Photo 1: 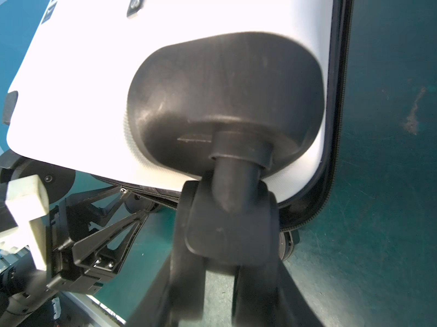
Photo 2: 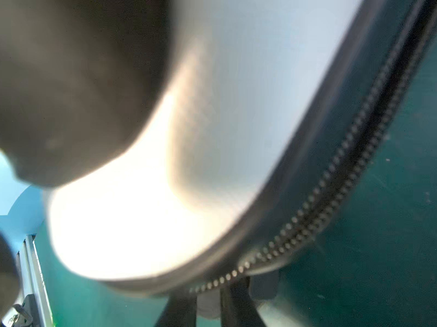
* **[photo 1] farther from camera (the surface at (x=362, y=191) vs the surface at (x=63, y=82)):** the surface at (x=362, y=191)
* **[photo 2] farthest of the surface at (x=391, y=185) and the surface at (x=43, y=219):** the surface at (x=43, y=219)
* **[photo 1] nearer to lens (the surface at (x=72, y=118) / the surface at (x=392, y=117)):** the surface at (x=72, y=118)
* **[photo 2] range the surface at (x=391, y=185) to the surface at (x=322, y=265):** 0.067 m
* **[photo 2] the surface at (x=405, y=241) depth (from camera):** 0.119 m
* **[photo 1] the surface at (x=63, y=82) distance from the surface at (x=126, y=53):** 0.068 m
